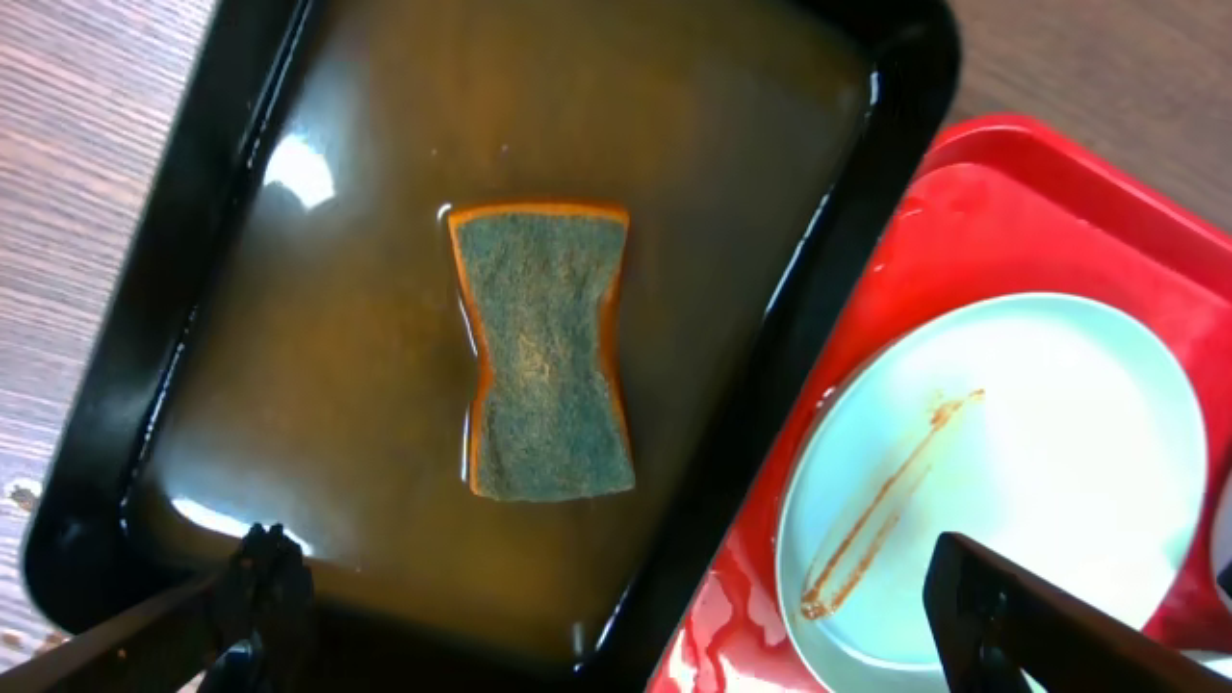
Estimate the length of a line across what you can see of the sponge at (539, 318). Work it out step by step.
True span ≈ 9.5 cm
Edges: (537, 202), (544, 500)
Span in the image = √((544 - 537)² + (500 - 202)²) = 298 px
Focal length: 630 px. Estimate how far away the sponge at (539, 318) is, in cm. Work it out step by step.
Distance from the camera = focal length × true span / span in the image = 630 × 9.5 / 298 = 20.1 cm
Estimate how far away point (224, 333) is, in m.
0.203
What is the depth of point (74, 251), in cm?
19.2
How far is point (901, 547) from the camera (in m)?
0.262
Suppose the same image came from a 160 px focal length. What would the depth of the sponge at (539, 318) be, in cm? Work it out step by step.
Distance from the camera = focal length × true span / span in the image = 160 × 9.5 / 298 = 5.1 cm
